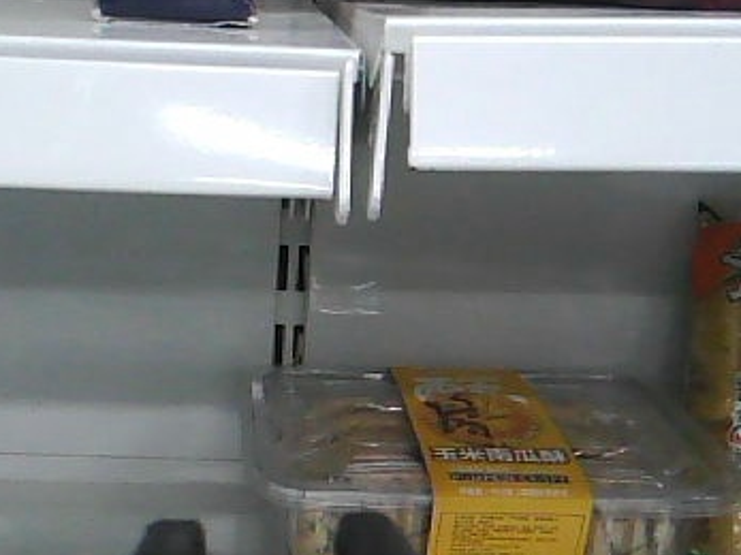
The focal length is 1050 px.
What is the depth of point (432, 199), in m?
0.603
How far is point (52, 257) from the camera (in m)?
0.614
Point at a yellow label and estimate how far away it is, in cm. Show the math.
Pixel: (490, 496)
Opposite edges: (433, 507), (588, 479)
Apparent size = sqrt((588 - 433)**2 + (507 - 479)**2) = 158 px
Actual size ~ 7.5 cm
Depth = focal length * actual size / apparent size = 1050 * 7.5 / 158 = 49.8 cm
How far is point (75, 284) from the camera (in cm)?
62.0
